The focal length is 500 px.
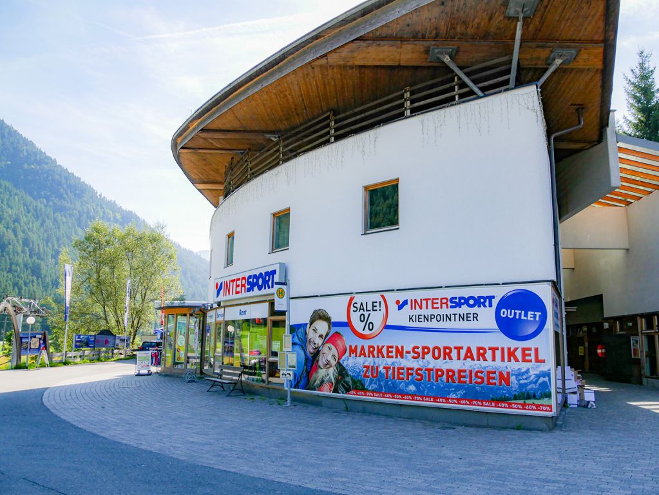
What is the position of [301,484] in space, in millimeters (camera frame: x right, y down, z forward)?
(-306, 2553, 5383)

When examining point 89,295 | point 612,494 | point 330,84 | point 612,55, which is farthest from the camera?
point 89,295

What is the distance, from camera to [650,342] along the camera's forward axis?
16.9 meters

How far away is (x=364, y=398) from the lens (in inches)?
426

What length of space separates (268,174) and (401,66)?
211 inches

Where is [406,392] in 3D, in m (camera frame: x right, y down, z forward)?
(1.57, 2.93, 10.12)

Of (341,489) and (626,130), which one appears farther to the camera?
(626,130)

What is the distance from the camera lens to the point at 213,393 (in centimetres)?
1426

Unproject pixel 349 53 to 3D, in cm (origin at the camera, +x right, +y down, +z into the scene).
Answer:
(43, -415, 1067)

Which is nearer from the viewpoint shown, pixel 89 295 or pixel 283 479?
pixel 283 479

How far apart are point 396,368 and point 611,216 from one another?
38.7 feet

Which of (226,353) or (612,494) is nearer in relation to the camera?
(612,494)

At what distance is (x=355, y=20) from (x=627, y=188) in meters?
11.7

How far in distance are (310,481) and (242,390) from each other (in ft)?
29.2

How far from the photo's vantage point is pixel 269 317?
543 inches

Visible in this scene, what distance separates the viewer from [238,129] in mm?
15328

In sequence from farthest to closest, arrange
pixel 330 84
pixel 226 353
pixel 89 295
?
pixel 89 295
pixel 226 353
pixel 330 84

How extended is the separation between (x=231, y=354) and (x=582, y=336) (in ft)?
55.1

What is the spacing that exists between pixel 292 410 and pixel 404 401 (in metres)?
2.66

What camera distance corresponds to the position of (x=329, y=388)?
11.6 meters

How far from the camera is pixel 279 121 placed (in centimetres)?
1455

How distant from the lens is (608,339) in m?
19.2

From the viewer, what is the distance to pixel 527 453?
695cm
